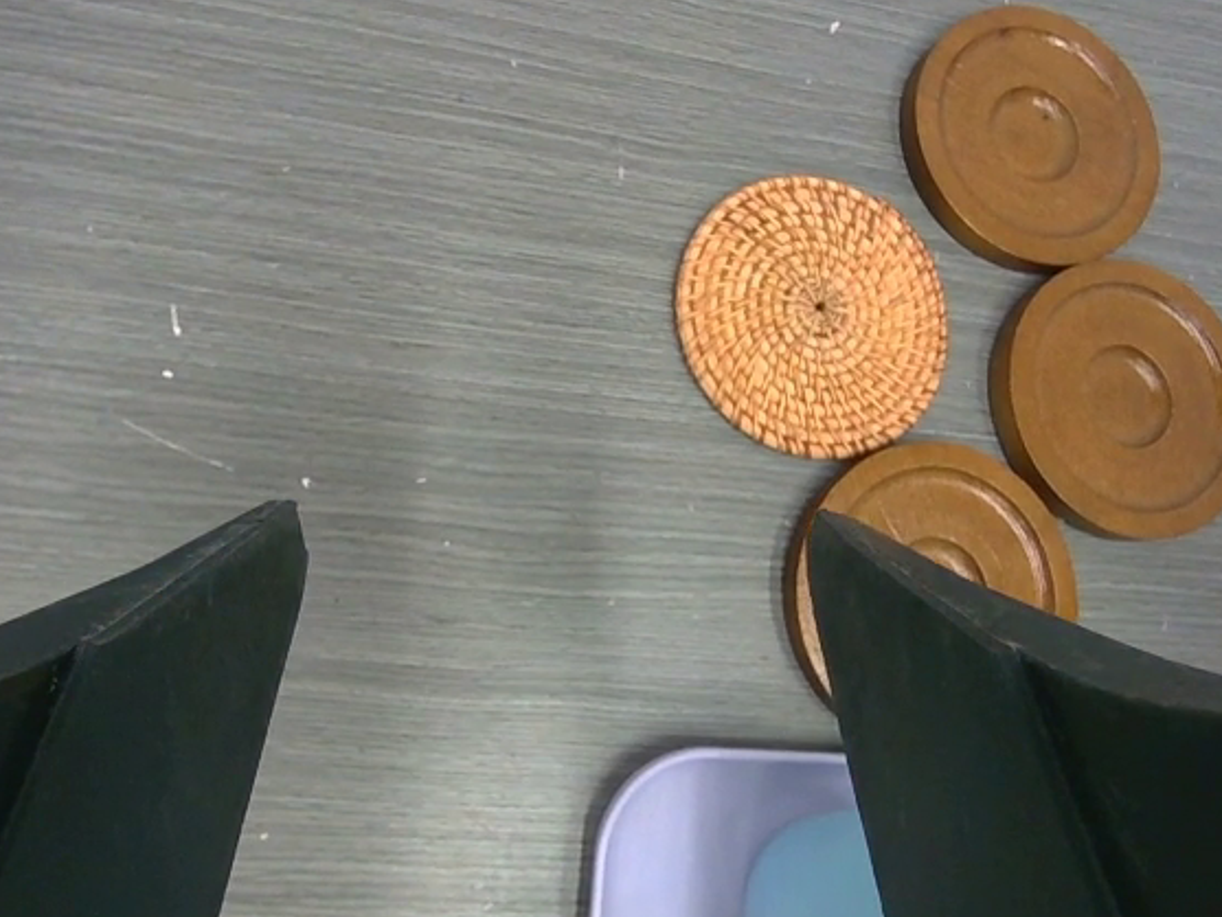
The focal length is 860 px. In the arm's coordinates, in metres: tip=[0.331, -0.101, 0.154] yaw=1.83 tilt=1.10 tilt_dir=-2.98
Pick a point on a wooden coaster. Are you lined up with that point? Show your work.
Wooden coaster: at (1032, 150)
Spot straight below the gripper: (474, 564)
Error right in the picture ~ 0.215 m
Error up in the picture ~ 0.167 m
Picture right, in the arm's axes = (cos(yaw), sin(yaw)) = (cos(1.83), sin(1.83)) = (-0.256, 0.967)
Picture up, in the arm's axes = (-sin(yaw), cos(yaw)) = (-0.967, -0.256)
Move = error right * picture right + error up * picture up = 0.215 * (-0.256, 0.967) + 0.167 * (-0.967, -0.256) = (-0.217, 0.165) m
Goal = tip + move = (0.331, -0.101) + (-0.217, 0.165) = (0.114, 0.064) m
Distance to move = sqrt((-0.217)**2 + 0.165**2) = 0.273 m
Lined up (within 0.02 m)? 0.273 >= 0.02, so no
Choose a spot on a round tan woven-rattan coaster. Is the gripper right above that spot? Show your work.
Round tan woven-rattan coaster: at (812, 308)
Spot straight below the gripper: (474, 564)
Error right in the picture ~ 0.118 m
Error up in the picture ~ 0.094 m
Picture right, in the arm's axes = (cos(yaw), sin(yaw)) = (cos(1.83), sin(1.83)) = (-0.256, 0.967)
Picture up, in the arm's axes = (-sin(yaw), cos(yaw)) = (-0.967, -0.256)
Move = error right * picture right + error up * picture up = 0.118 * (-0.256, 0.967) + 0.094 * (-0.967, -0.256) = (-0.121, 0.090) m
Goal = tip + move = (0.331, -0.101) + (-0.121, 0.090) = (0.210, -0.011) m
Distance to move = sqrt((-0.121)**2 + 0.090**2) = 0.151 m
Lined up (within 0.02 m)? 0.151 >= 0.02, so no
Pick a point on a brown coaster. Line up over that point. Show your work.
Brown coaster: at (944, 499)
Spot straight below the gripper: (474, 564)
Error right in the picture ~ 0.165 m
Error up in the picture ~ 0.026 m
Picture right, in the arm's axes = (cos(yaw), sin(yaw)) = (cos(1.83), sin(1.83)) = (-0.256, 0.967)
Picture up, in the arm's axes = (-sin(yaw), cos(yaw)) = (-0.967, -0.256)
Move = error right * picture right + error up * picture up = 0.165 * (-0.256, 0.967) + 0.026 * (-0.967, -0.256) = (-0.067, 0.153) m
Goal = tip + move = (0.331, -0.101) + (-0.067, 0.153) = (0.264, 0.052) m
Distance to move = sqrt((-0.067)**2 + 0.153**2) = 0.167 m
Lined up to begin with (within 0.02 m)? 0.167 >= 0.02, so no
